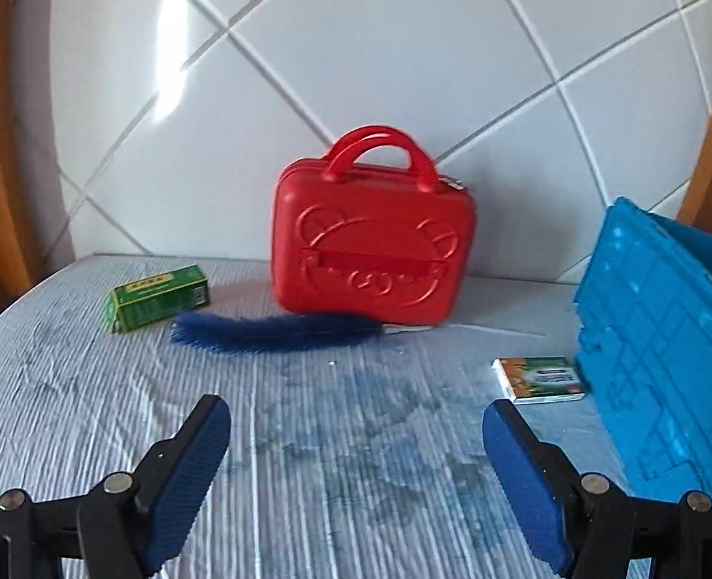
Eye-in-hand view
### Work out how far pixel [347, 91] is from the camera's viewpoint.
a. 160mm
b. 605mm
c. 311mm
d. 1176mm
b. 605mm

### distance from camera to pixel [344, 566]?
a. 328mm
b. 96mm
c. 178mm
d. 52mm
a. 328mm

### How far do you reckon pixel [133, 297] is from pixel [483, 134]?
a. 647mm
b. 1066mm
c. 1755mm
a. 647mm

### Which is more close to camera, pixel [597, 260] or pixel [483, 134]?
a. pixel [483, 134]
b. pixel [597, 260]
b. pixel [597, 260]

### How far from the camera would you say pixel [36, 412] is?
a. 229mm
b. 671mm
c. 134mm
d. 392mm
d. 392mm

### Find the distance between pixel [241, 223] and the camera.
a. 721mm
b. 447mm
a. 721mm

